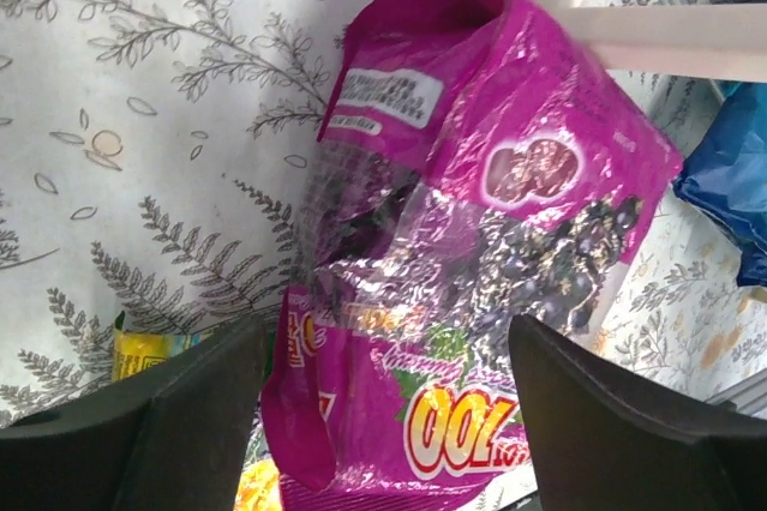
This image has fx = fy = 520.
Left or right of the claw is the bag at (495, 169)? right
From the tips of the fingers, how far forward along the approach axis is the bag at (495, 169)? about 31 millimeters
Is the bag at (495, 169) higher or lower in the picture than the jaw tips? higher
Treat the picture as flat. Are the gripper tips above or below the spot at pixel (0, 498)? above
